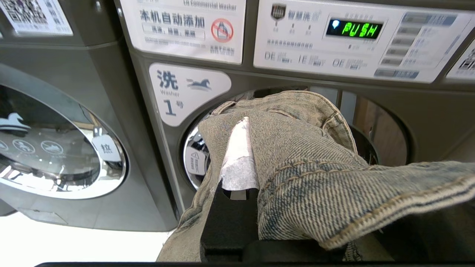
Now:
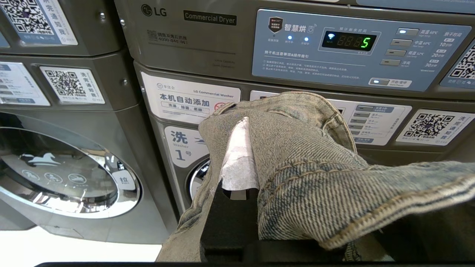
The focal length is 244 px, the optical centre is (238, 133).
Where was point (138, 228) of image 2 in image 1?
[127, 212]
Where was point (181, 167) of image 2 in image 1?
[172, 126]
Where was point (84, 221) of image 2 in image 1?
[66, 203]
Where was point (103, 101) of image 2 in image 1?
[70, 31]
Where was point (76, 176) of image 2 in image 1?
[50, 144]
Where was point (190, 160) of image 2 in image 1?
[182, 114]
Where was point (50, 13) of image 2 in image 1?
out of view
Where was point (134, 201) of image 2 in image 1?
[120, 177]
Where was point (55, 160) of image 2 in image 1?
[23, 123]
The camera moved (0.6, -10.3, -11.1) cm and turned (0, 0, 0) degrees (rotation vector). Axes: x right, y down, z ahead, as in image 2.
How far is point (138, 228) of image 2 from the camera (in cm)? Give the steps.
Match in image 1: (127, 212)
Lens distortion: small
Corrected for the turn = (127, 212) rotated by (0, 0, 0) degrees = (127, 212)
Disparity in y = 212 − 228 = -16 px
Pixels from centre = 212 − 133 = 79 px
Depth = (focal length × move down − pixels from centre × move ahead) ÷ disparity = (244 × (-10.3) − 79 × (-11.1)) ÷ (-16) = (-2513.2 − (-876.9)) ÷ (-16) = -1636.3 ÷ (-16) = 102.3 cm
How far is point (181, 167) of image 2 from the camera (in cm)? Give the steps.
Match in image 1: (172, 126)
Lens distortion: small
Corrected for the turn = (172, 126) rotated by (0, 0, 0) degrees = (172, 126)
Disparity in y = 126 − 167 = -41 px
Pixels from centre = 126 − 133 = -7 px
Depth = (focal length × move down − pixels from centre × move ahead) ÷ disparity = (244 × (-10.3) − (-7) × (-11.1)) ÷ (-41) = (-2513.2 − 77.7) ÷ (-41) = -2590.9 ÷ (-41) = 63.2 cm
